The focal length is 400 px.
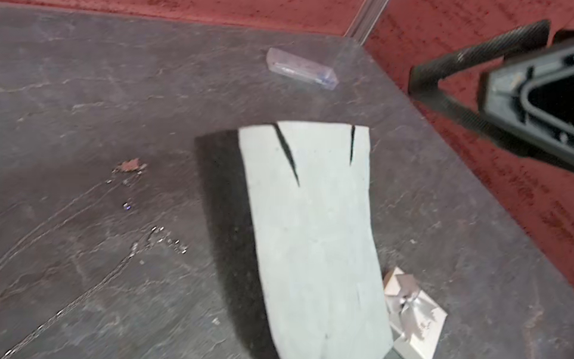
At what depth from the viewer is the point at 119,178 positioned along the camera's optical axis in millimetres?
402

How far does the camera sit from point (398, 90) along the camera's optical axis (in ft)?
2.683

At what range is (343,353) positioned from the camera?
0.102 meters

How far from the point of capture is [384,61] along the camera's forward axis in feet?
2.930

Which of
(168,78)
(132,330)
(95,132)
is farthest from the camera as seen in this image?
(168,78)

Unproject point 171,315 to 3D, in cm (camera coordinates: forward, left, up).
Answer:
(34.2, 9.4, -10.4)

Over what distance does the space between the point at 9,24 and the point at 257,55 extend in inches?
13.00

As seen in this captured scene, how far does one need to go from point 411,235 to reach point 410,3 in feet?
1.664

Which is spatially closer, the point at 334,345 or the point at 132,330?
the point at 334,345

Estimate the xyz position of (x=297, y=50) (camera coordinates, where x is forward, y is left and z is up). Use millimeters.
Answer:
(726, -21, 222)

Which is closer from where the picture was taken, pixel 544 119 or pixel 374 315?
pixel 374 315

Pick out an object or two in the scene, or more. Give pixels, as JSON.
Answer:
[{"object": "grey display card", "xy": [312, 238]}, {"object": "thin necklace", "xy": [47, 325]}]

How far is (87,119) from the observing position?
428mm

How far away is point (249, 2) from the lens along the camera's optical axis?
699 millimetres

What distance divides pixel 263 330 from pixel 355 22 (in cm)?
90.8

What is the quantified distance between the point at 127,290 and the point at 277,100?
0.347m

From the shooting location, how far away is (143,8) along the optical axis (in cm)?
60.8

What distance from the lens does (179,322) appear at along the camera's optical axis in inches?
13.45
